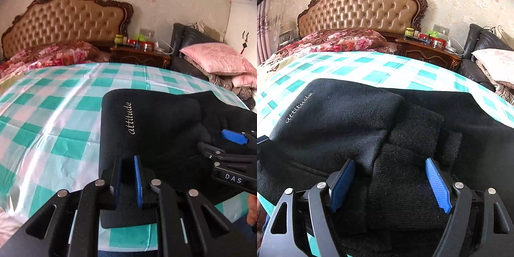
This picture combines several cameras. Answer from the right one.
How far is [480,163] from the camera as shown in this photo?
0.130m

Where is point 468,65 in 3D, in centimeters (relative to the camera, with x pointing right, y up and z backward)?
(58.4, 46.1, -64.0)

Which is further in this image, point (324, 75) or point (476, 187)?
point (324, 75)

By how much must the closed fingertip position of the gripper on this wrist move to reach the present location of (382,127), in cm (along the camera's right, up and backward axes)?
(-1.0, 4.0, -0.1)

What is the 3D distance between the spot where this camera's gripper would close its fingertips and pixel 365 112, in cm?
6.5

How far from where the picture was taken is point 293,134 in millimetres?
124

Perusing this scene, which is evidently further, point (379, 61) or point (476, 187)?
point (379, 61)

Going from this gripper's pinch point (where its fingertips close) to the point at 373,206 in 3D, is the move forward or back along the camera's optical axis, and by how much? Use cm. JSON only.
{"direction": "back", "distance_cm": 4.4}

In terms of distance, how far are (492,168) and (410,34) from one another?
1.336 m

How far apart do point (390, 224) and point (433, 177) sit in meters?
0.052

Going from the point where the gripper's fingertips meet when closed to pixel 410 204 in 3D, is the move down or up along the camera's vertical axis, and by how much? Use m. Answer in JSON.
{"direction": "down", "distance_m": 0.024}

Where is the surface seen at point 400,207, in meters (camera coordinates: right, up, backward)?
(0.012, -0.064, -0.084)

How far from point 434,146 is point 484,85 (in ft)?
2.087

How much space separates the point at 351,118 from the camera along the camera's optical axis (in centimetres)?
13.5

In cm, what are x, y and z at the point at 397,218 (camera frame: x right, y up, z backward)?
(0.9, -7.0, -7.7)

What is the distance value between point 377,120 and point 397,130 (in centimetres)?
2.3

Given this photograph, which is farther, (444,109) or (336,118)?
(444,109)

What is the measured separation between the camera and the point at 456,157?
0.138 m

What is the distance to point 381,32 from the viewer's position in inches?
44.43

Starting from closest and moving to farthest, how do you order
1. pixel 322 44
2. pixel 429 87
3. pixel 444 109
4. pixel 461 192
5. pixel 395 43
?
pixel 461 192 → pixel 444 109 → pixel 429 87 → pixel 322 44 → pixel 395 43

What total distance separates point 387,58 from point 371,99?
35.6 cm

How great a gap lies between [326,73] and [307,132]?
0.897 ft

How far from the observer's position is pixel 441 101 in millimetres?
203

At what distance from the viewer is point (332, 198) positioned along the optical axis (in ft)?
0.202

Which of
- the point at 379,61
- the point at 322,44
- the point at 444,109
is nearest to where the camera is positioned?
the point at 444,109

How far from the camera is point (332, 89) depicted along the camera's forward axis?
0.167 m

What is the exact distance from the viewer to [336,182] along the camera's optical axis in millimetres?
75
